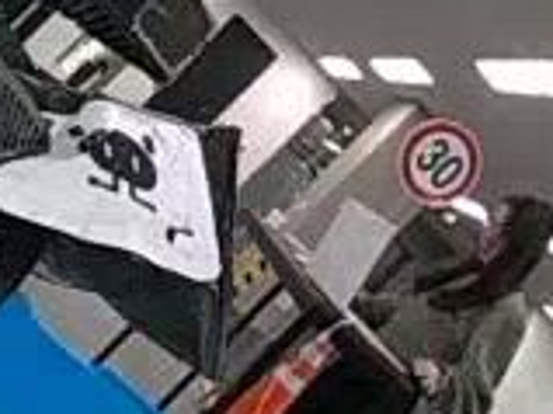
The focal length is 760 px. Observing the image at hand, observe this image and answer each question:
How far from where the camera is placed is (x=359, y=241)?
1.956 meters

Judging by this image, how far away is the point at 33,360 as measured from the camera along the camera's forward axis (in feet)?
2.089

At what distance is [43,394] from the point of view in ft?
2.109

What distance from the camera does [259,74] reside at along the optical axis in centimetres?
744.4

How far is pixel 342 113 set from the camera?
742.5cm

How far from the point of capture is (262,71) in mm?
7442

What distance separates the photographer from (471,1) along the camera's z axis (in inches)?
167.83
